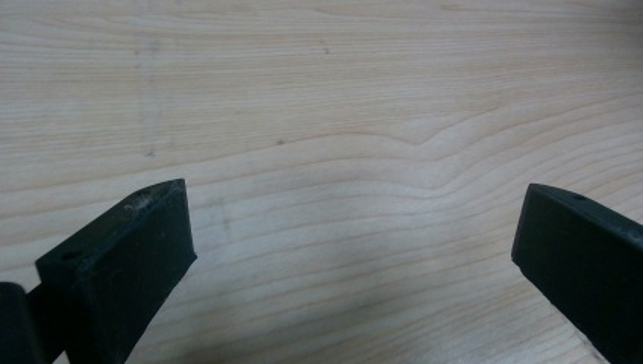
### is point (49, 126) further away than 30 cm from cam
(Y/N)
N.

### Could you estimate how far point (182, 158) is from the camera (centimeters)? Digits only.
13.9

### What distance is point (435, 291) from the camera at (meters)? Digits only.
0.125

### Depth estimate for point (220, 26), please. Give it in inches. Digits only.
7.3

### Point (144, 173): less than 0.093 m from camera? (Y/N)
N.

